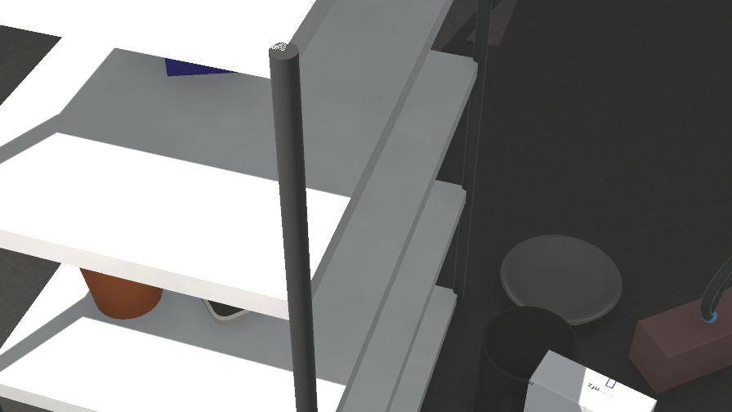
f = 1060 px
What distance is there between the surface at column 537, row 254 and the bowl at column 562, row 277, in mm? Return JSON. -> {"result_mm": 37}
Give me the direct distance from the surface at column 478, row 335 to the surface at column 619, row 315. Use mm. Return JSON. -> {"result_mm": 154}
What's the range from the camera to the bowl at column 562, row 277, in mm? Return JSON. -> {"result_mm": 1155}
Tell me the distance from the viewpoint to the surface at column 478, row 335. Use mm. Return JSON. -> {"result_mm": 1102}
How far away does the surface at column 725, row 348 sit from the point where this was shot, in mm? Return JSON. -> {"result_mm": 1044}
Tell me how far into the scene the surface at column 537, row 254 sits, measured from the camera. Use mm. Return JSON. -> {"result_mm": 1169}
